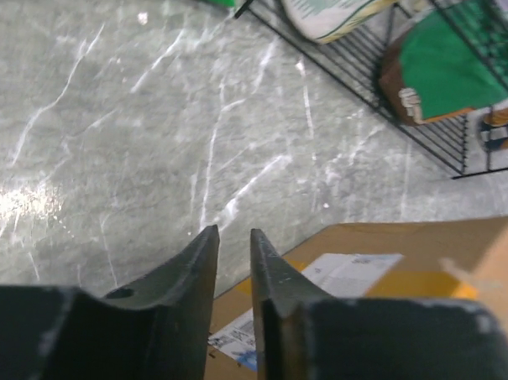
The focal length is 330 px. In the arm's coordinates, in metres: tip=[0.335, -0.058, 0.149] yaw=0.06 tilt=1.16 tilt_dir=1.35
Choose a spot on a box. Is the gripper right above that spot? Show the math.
Box: pixel (472, 246)
Where the gripper would land: (150, 245)
Error right in the image ≈ 0.135 m
Error up in the image ≈ -0.003 m
Image right, in the arm's axes = (cos(yaw), sin(yaw)) = (cos(0.06), sin(0.06)) = (0.998, 0.060)
Image up, in the arm's axes = (-sin(yaw), cos(yaw)) = (-0.060, 0.998)
Move = error right × image right + error up × image up = 0.135 × (0.998, 0.060) + (-0.003) × (-0.060, 0.998) = (0.135, 0.005) m
Target = tip + move = (0.335, -0.058) + (0.135, 0.005) = (0.470, -0.053) m
Distance to move = √(0.135² + 0.005²) = 0.135 m
Lined up (within 0.02 m)? 0.135 ≥ 0.02, so no
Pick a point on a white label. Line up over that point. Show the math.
White label: pixel (345, 275)
Where the gripper would land: (150, 245)
Error right in the image ≈ 0.106 m
Error up in the image ≈ -0.021 m
Image right, in the arm's axes = (cos(yaw), sin(yaw)) = (cos(0.06), sin(0.06)) = (0.998, 0.060)
Image up, in the arm's axes = (-sin(yaw), cos(yaw)) = (-0.060, 0.998)
Move = error right × image right + error up × image up = 0.106 × (0.998, 0.060) + (-0.021) × (-0.060, 0.998) = (0.107, -0.015) m
Target = tip + move = (0.335, -0.058) + (0.107, -0.015) = (0.442, -0.073) m
Distance to move = √(0.107² + (-0.015)²) = 0.108 m
Lined up before the move (within 0.02 m)? 0.108 ≥ 0.02, so no
